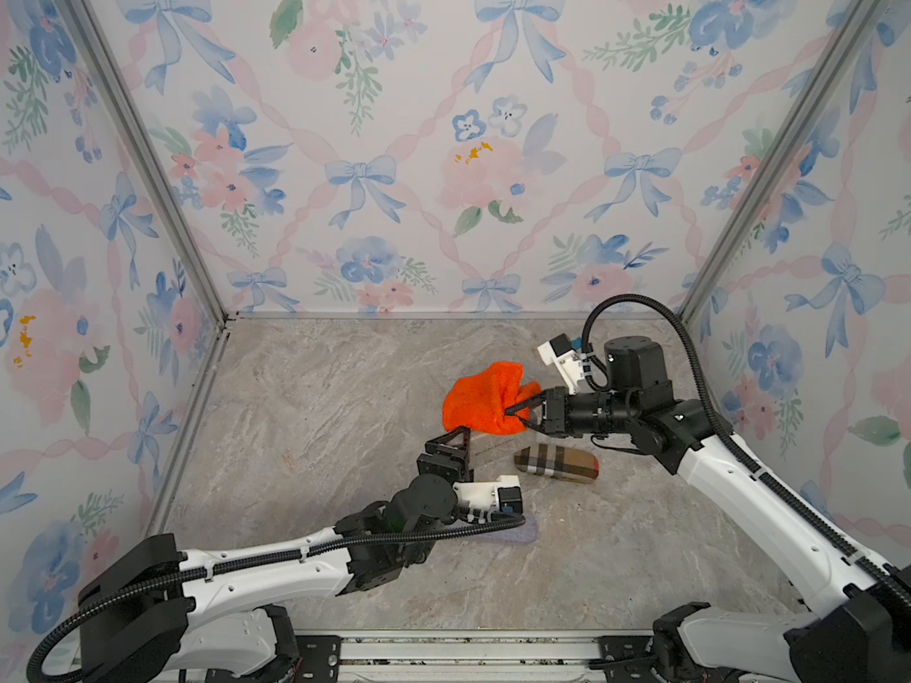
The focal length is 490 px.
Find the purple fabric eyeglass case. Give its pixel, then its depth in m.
(526, 534), 0.854 m
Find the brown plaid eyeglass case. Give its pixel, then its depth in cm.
(561, 462), 94.0 cm
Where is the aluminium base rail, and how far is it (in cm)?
(479, 681), 74.5 cm
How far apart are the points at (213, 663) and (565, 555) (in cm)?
57.7
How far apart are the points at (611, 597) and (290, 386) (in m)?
0.759
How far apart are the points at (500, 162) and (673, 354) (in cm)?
61.5
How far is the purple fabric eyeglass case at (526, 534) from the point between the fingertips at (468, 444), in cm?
22.5
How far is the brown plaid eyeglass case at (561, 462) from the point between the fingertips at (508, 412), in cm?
26.7
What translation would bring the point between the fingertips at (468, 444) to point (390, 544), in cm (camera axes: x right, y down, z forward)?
-10.9, 9.4, -16.9
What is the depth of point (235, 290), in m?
1.210
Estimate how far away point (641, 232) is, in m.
1.086
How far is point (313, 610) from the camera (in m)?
0.810
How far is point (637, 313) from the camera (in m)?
1.267
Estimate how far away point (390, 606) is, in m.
0.811
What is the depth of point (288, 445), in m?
1.006
